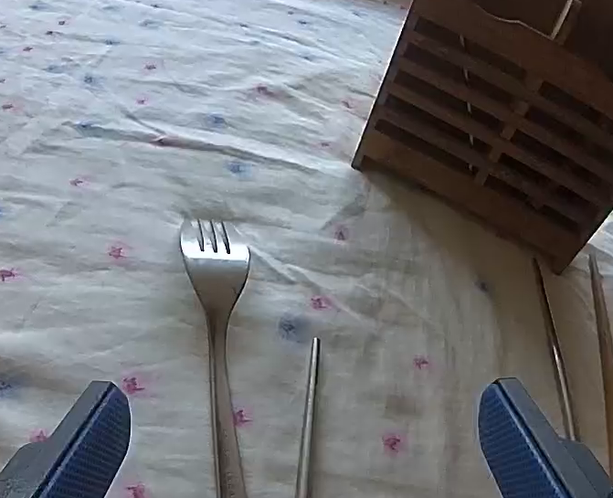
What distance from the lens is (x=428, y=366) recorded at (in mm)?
232

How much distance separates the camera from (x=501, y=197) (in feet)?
0.970

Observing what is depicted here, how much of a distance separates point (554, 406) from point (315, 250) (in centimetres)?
13.4

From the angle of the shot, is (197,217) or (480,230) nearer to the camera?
(197,217)

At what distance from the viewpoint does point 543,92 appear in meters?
0.253

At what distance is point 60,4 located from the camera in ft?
1.189

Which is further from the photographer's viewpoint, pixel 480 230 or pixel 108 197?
pixel 480 230

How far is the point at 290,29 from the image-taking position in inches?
16.62

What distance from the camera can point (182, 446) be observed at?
0.582 ft

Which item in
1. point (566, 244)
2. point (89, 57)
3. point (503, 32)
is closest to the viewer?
point (503, 32)

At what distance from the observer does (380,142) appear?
1.001 ft

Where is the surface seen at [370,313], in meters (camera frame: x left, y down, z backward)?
(-0.028, 0.028, -0.244)

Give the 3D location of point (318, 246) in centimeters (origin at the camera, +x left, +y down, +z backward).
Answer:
(-0.5, -0.1, -26.3)

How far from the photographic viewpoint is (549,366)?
0.831 feet

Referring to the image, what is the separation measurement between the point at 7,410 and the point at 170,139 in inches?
6.53

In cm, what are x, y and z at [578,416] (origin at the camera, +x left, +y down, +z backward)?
(-12.8, 7.9, -23.6)

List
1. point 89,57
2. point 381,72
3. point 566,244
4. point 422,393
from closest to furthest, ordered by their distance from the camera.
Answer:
point 422,393 → point 566,244 → point 89,57 → point 381,72

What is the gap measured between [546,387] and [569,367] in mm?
24

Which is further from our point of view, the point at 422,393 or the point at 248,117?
the point at 248,117

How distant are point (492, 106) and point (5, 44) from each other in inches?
11.62

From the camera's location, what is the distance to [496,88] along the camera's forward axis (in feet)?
0.862

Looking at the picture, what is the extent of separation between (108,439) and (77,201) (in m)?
0.161

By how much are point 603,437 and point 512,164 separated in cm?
14.8
